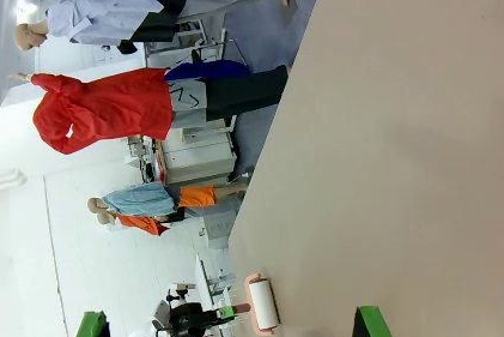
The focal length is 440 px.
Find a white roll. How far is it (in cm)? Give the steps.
Location: (262, 296)
Endpoints: (258, 282), (269, 327)
Apparent size = sqrt((269 - 258)^2 + (327 - 282)^2) = 46 px
Actual size ≈ 10.0 cm
Depth = focal length * actual size / apparent size = 440 * 10.0 / 46 = 95.7 cm
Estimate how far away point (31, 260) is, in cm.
451.0
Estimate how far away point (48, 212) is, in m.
4.74
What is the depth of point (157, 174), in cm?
452.7
